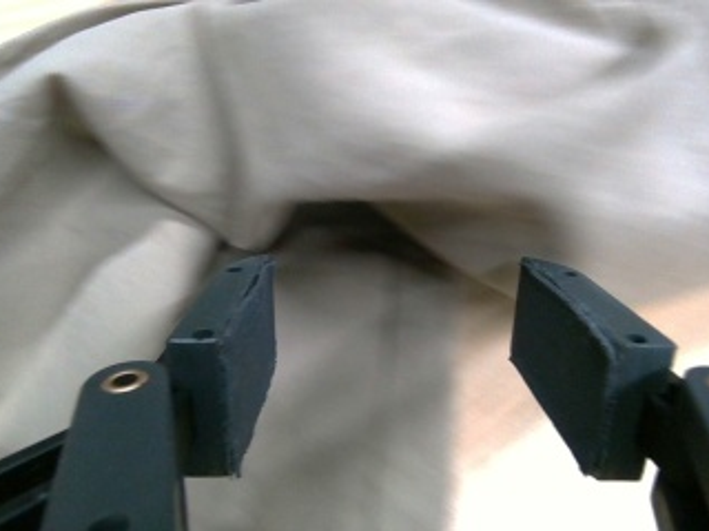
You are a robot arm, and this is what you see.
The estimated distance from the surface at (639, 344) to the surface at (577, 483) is 3.1 in.
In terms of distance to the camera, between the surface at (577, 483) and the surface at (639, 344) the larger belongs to the surface at (577, 483).
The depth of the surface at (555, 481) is 5.1 in.
